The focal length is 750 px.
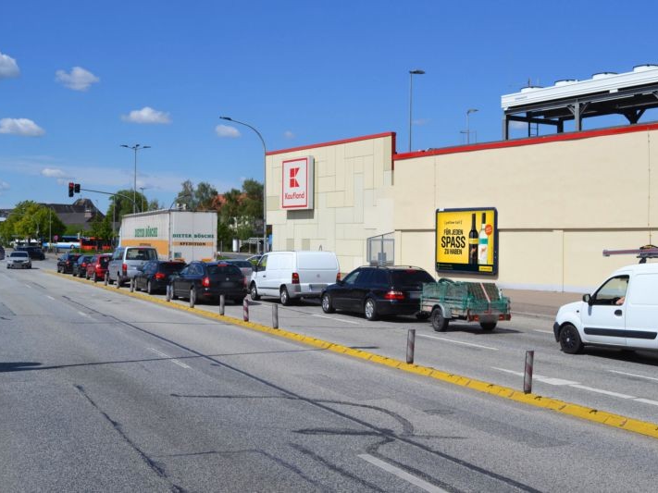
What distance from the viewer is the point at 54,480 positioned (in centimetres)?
646

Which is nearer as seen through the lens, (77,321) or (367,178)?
(77,321)

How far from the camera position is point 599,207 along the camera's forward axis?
28656 millimetres

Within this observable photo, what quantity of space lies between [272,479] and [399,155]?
32.7m

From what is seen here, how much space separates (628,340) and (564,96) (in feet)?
81.9

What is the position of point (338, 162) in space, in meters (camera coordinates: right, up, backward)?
(0.52, 4.76, -42.63)

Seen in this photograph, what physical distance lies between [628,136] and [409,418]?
71.9ft

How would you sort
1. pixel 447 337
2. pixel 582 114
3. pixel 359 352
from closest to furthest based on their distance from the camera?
1. pixel 359 352
2. pixel 447 337
3. pixel 582 114

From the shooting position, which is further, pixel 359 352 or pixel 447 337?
pixel 447 337

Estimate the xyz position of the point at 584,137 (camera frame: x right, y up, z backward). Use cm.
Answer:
(982, 420, -2914)

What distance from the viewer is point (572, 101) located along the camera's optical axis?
120 feet

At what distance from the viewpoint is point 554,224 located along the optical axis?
30.3 metres

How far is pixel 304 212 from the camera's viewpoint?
45.6m

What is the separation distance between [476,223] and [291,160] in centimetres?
1537

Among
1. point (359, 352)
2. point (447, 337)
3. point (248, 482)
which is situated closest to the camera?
point (248, 482)

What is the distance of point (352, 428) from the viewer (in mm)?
8472

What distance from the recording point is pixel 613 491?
636 cm

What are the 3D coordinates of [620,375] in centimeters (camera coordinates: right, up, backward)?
(496, -220, -1290)

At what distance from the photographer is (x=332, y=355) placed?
1457 cm

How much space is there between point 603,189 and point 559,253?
3194mm

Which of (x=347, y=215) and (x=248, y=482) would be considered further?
(x=347, y=215)

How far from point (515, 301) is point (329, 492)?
22363 millimetres

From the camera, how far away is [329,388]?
436 inches
